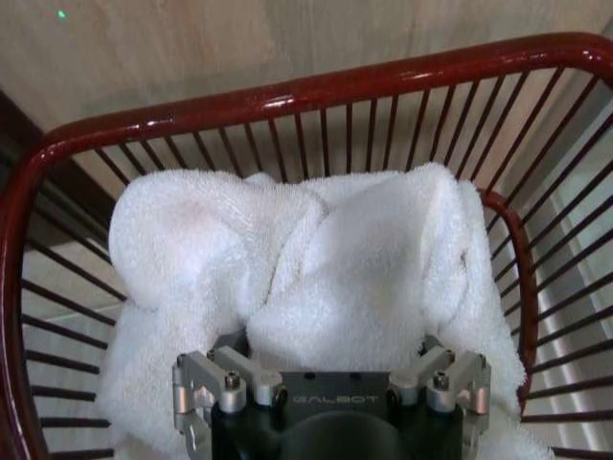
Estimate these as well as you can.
- how far apart the hamper at column 286, row 96 and the surface at column 143, row 56
No need to be exact.
- 117mm
- Find the distance between the surface at column 24, row 415 and the camera. No need to be exact.
- 166mm
- between the hamper at column 286, row 96 and the surface at column 257, row 71 which is further from camera
- The surface at column 257, row 71
- Camera-to-surface at column 89, row 49 range? No need to be exact.
- 227mm
- If you stretched a string from the surface at column 257, row 71 straight to the surface at column 8, row 147, how long would it be? No need to be exact.
- 213mm
